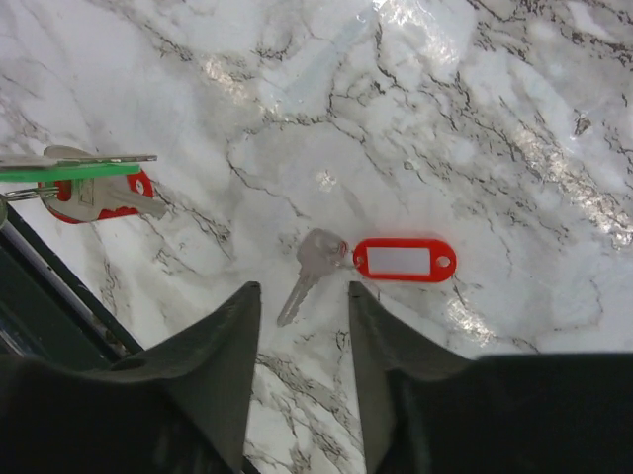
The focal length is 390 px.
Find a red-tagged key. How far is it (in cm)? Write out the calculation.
Pixel: (422, 261)
Opposite edges: (353, 260), (456, 260)
Apparent span = 456 − 353 = 103 px
Actual span ≈ 5.0 cm
Depth = focal length × actual span / apparent span = 390 × 5.0 / 103 = 18.9 cm
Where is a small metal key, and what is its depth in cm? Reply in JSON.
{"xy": [321, 251], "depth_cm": 20.5}
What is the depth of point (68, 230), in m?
0.258
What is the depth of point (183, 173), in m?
0.217
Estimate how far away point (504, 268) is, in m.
0.179
